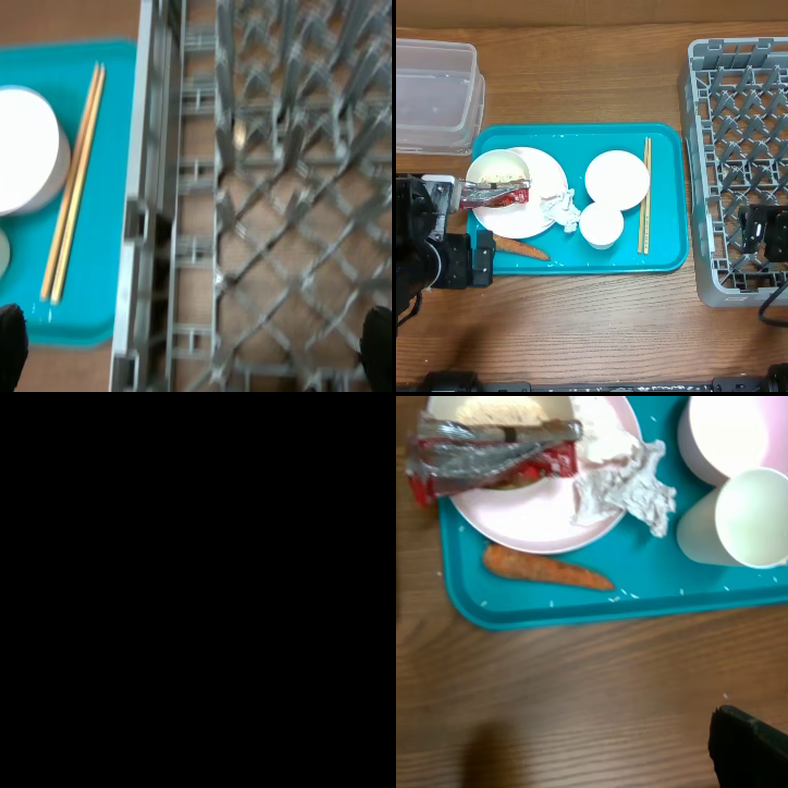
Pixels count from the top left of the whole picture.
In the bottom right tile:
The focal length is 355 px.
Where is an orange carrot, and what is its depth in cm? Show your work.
Location: (547, 569)
Edges: (482, 556), (613, 589)
Size in pixels = sqrt((613 - 482)**2 + (589 - 556)**2) = 135 px
Real size ~ 12.4 cm
Depth = focal length * real size / size in pixels = 355 * 12.4 / 135 = 32.6 cm
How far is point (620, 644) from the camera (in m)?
0.345
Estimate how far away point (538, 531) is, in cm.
32.6
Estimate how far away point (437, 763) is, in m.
0.323
